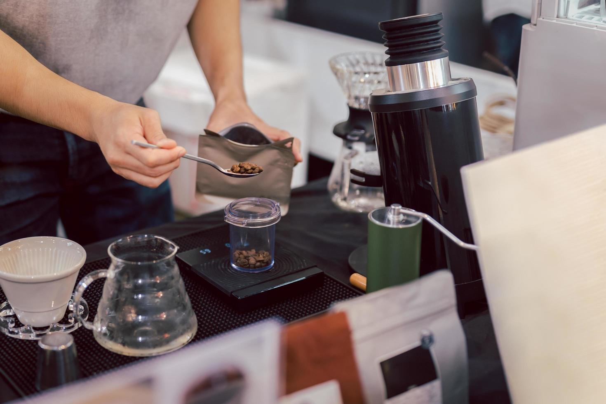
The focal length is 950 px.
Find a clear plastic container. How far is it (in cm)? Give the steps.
Position in the image: (252, 233)
Endpoints: (251, 271), (253, 198)
Size in the image = sqrt((253 - 251)^2 + (271 - 198)^2) = 73 px
True size ≈ 7.9 cm
Depth = focal length * true size / size in the image = 950 * 7.9 / 73 = 102.8 cm
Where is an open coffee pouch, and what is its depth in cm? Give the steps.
Position in the image: (244, 152)
Endpoints: (198, 165), (291, 170)
Size in the image = sqrt((291 - 198)^2 + (170 - 165)^2) = 93 px
True size ≈ 11.0 cm
Depth = focal length * true size / size in the image = 950 * 11.0 / 93 = 112.4 cm
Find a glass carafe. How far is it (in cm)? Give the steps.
Position in the image: (140, 299)
Endpoints: (136, 236), (145, 355)
Size in the image = sqrt((145 - 136)^2 + (355 - 236)^2) = 119 px
True size ≈ 11.3 cm
Depth = focal length * true size / size in the image = 950 * 11.3 / 119 = 90.2 cm
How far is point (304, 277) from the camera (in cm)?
100.3
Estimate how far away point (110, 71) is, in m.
1.263
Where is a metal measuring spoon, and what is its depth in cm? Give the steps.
Position in the image: (198, 160)
Endpoints: (131, 140), (260, 173)
Size in the image = sqrt((260 - 131)^2 + (173 - 140)^2) = 133 px
True size ≈ 14.3 cm
Depth = focal length * true size / size in the image = 950 * 14.3 / 133 = 102.1 cm
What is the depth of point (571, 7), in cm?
108.0
